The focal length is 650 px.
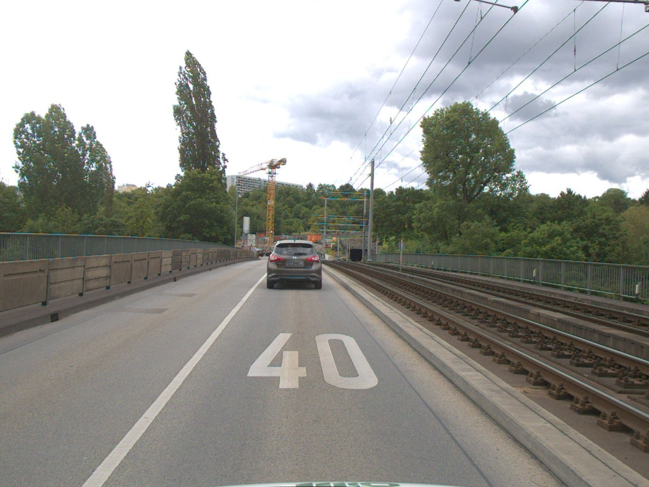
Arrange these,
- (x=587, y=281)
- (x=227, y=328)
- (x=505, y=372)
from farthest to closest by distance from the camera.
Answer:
(x=587, y=281), (x=227, y=328), (x=505, y=372)

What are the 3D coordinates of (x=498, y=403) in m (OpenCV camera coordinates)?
(1.54, 1.35, 5.84)

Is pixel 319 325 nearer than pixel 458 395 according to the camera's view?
No

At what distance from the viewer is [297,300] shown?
16.6 m

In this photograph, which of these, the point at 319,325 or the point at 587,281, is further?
the point at 587,281

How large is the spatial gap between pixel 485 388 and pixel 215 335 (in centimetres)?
505

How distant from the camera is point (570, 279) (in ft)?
75.2

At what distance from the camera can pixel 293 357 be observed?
332 inches

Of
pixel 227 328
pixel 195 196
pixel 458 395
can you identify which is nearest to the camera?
pixel 458 395

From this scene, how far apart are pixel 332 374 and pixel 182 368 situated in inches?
67.7

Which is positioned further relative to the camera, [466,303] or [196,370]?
[466,303]

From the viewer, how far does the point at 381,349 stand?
914 cm

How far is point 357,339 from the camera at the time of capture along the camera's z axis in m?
10.0

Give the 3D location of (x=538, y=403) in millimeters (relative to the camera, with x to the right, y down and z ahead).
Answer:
(1843, 1317, 5698)

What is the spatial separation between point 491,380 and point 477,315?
25.2 feet

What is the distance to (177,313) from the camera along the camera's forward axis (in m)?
13.2

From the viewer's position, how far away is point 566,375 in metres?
7.19

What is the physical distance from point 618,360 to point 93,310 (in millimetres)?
9616

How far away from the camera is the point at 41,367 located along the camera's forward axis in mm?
7515

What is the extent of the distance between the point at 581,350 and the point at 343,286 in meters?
13.2

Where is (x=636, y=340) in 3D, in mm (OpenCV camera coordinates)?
(4677, 1389, 9901)

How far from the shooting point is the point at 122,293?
16.0m

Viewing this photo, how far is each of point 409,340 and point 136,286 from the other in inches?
398
